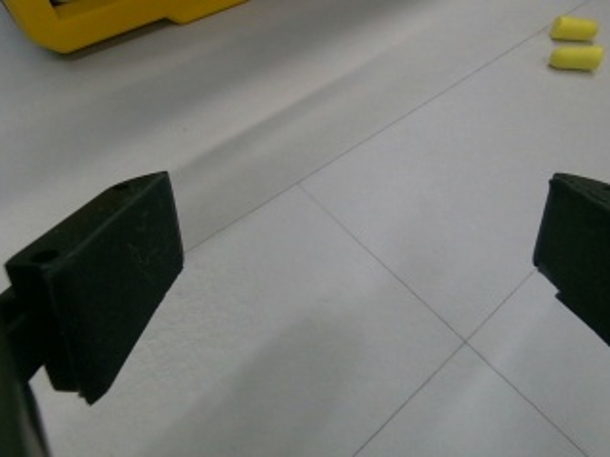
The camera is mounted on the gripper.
Prompt: Where in the image can you see any earplugs? Not visible? Then just say not visible.
Response: (x=578, y=58)

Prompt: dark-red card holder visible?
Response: No.

